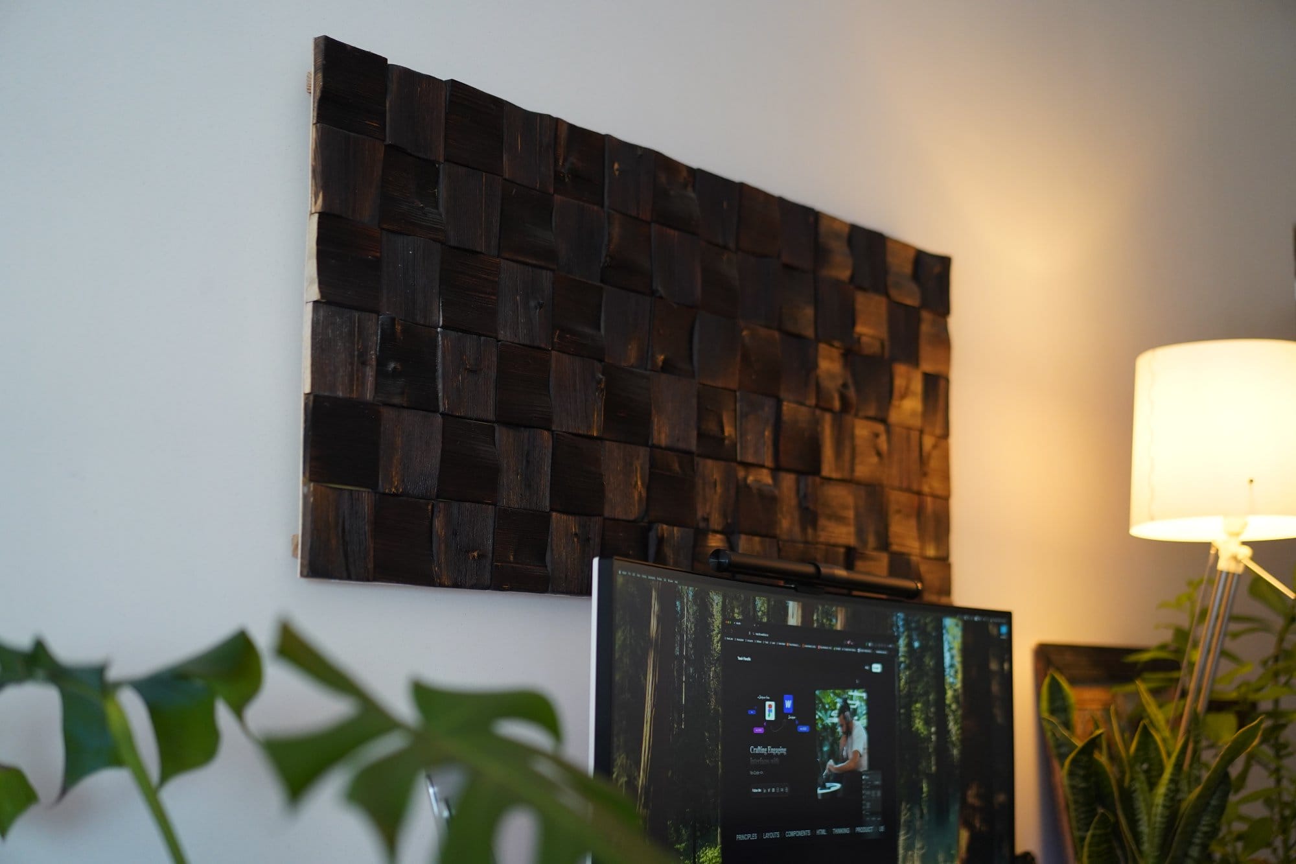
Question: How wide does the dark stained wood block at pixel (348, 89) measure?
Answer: It's about 0.09 m across.

